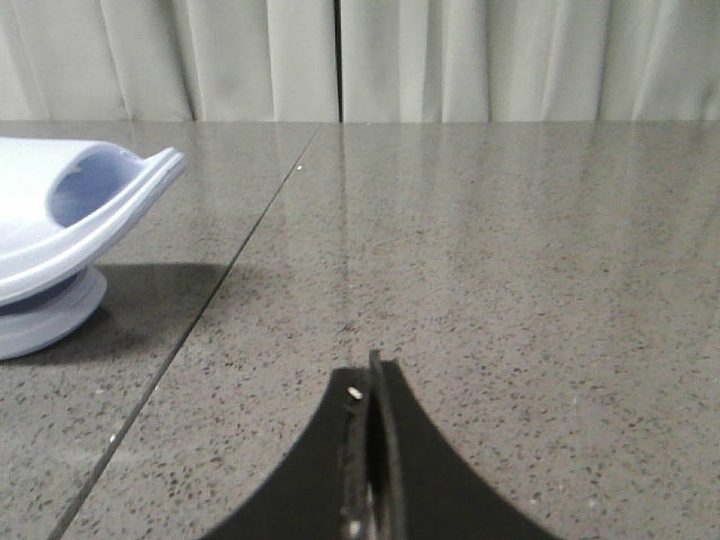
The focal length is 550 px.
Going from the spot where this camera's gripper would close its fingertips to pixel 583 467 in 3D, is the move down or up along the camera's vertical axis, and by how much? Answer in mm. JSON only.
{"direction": "down", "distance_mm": 46}

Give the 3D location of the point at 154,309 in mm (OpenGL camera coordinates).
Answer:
(-113, -30, -313)

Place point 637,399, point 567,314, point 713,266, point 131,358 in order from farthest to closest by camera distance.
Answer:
point 713,266 → point 567,314 → point 131,358 → point 637,399

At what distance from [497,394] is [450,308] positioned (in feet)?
0.24

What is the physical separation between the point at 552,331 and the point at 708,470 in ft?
0.31

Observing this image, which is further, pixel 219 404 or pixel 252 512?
pixel 219 404

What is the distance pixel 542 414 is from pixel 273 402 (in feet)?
0.37

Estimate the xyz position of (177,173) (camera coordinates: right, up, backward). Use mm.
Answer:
(-91, 42, -283)

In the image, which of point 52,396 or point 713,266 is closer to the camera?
point 52,396

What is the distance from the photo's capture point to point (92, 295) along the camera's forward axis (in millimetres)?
295

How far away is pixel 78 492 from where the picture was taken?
0.20 meters

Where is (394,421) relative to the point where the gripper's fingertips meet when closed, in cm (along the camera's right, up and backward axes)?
(0.3, 0.6, 2.8)

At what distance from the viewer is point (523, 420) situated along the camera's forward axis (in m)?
0.23

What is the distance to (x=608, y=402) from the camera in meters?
0.24

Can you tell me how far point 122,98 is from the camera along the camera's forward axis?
0.76 m

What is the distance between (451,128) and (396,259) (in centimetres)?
37.4

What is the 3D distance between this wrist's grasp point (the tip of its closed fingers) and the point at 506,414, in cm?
13.4

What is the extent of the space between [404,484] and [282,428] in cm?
16.5

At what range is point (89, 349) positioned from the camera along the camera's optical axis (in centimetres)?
28.1

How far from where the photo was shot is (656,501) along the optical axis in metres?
0.19

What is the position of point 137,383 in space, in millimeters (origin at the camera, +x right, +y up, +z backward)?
(-100, -58, -256)

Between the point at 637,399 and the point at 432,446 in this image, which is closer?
the point at 432,446

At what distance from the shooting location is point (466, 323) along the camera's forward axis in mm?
294

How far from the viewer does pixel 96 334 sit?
0.29 metres

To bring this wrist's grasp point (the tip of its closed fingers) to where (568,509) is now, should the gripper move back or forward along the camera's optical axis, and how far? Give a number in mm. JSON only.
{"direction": "forward", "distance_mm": 74}

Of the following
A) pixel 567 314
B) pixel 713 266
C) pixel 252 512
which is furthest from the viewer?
pixel 713 266

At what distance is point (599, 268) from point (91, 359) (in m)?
0.29
